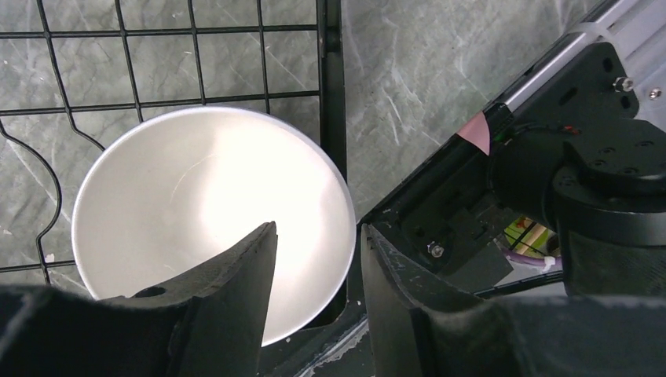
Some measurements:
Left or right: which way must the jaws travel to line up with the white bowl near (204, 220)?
left
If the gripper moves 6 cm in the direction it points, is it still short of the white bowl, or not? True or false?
false
